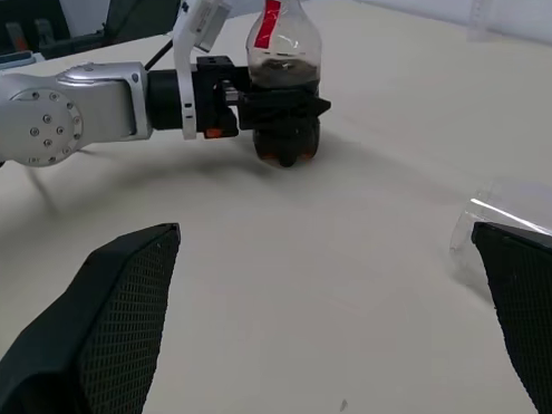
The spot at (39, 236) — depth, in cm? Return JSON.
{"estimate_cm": 32.5}
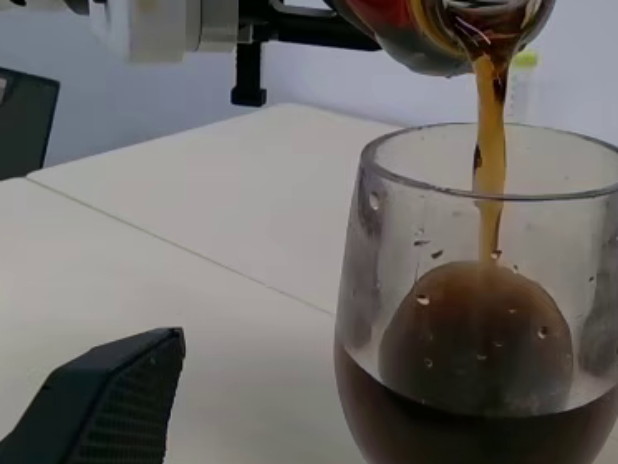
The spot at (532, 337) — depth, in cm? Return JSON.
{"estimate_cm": 12.1}
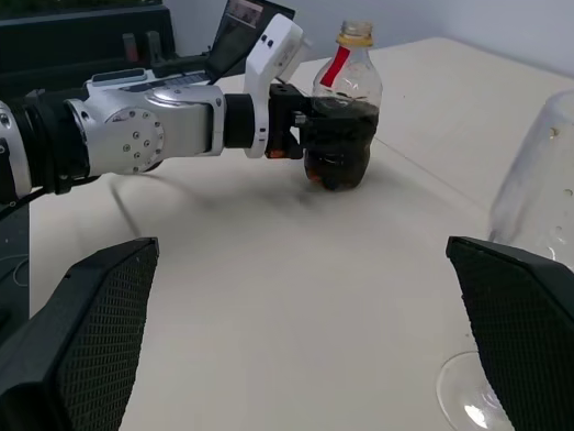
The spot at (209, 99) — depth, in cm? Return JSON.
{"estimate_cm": 34.1}
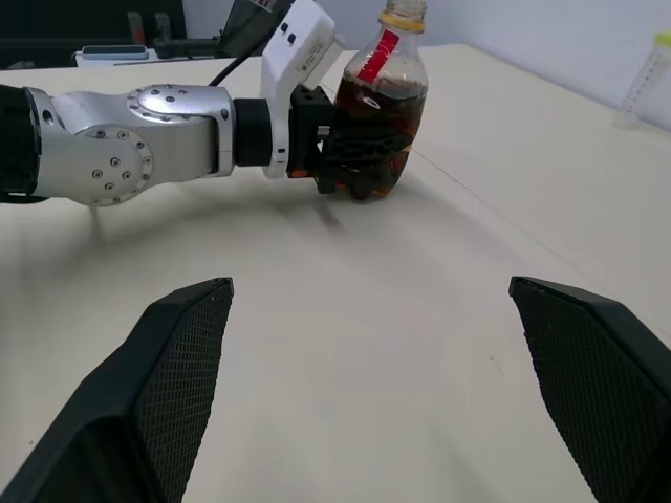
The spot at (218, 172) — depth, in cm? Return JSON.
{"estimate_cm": 29.8}
